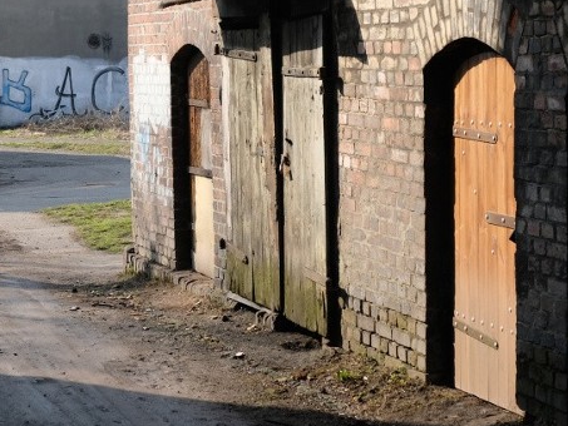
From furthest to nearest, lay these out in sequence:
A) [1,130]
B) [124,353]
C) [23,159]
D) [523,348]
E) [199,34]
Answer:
[1,130], [23,159], [199,34], [124,353], [523,348]

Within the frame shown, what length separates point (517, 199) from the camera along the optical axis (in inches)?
291

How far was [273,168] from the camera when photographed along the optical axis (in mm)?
10463

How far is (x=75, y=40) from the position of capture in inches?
1558

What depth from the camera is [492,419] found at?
7.76 metres

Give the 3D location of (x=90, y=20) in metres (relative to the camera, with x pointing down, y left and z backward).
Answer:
(-5.91, 5.92, -39.57)

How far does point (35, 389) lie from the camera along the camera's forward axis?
8640 mm

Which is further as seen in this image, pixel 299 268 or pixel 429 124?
pixel 299 268

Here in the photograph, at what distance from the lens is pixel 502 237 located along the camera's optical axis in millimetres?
7838

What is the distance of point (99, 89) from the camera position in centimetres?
4016

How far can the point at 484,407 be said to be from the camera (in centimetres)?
803

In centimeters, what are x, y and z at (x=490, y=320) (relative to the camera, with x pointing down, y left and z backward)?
(65, -126, -803)

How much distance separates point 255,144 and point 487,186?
321 centimetres

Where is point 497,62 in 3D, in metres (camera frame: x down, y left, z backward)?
(-0.90, -1.27, -7.81)

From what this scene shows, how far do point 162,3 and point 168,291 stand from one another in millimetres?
3140

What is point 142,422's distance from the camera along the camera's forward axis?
7890mm

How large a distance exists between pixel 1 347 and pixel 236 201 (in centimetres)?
250

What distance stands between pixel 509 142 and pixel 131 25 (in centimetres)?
679

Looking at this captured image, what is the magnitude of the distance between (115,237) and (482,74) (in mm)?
8943

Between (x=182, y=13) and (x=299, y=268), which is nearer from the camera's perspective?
(x=299, y=268)

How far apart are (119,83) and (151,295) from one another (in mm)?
28558

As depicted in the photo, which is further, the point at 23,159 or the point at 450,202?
the point at 23,159

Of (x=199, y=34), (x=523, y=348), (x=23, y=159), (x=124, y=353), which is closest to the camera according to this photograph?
(x=523, y=348)
